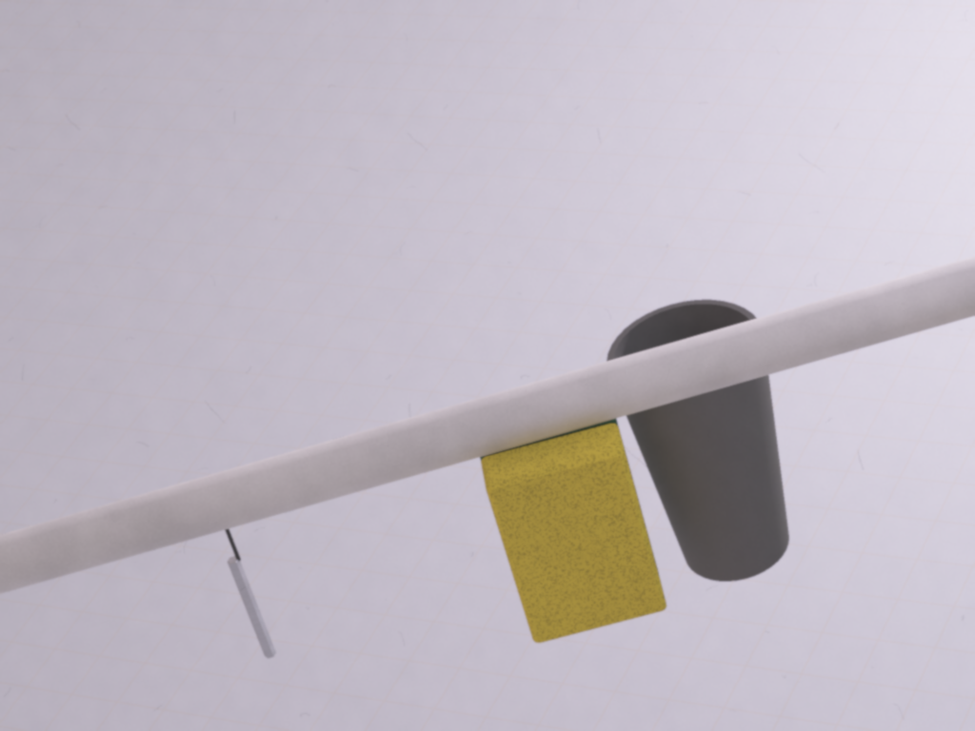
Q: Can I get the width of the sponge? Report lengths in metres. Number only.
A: 0.06
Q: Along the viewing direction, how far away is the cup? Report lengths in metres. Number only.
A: 1.23
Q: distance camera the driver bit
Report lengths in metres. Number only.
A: 1.25
